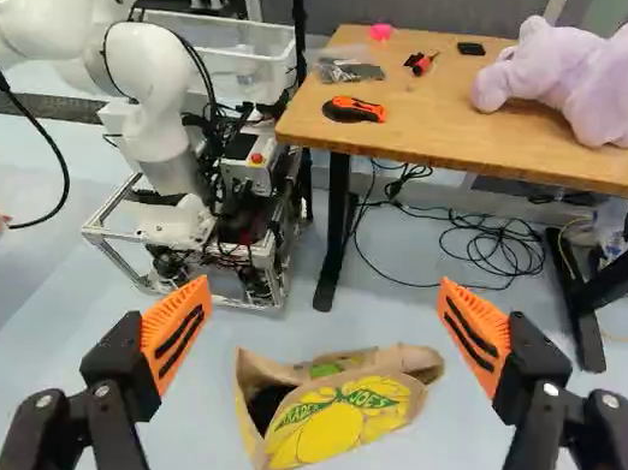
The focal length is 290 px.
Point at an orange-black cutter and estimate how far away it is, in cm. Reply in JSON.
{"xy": [355, 109], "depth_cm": 51.9}
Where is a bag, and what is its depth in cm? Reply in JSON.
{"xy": [330, 415], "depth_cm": 68.0}
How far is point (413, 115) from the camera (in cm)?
53.6
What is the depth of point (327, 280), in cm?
104.8
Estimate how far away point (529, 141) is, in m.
0.486
